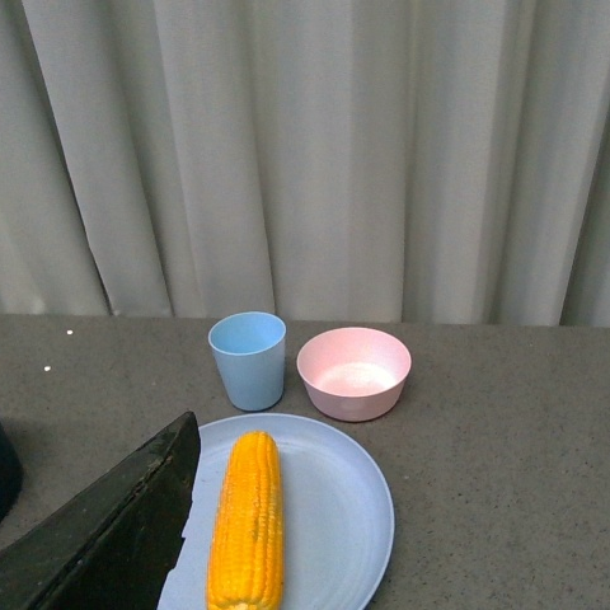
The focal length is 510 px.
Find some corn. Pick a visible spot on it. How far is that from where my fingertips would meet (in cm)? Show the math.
Where the fingertips would meet: pixel (395, 424), depth ≈ 10.0 cm
Corn: pixel (247, 521), depth ≈ 35.2 cm
Forward = object depth − fingertip depth = 35.2 − 10.0 = 25.2 cm
Right of the fingertips ≈ -8.3 cm
Down from the fingertips ≈ 12.5 cm
Straight-line distance = √(forward² + right² + down²) = √(25.2² + (-8.3)² + 12.5²) = 29.3 cm
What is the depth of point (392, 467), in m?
0.461
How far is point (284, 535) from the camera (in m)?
0.394
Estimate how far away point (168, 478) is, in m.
0.084
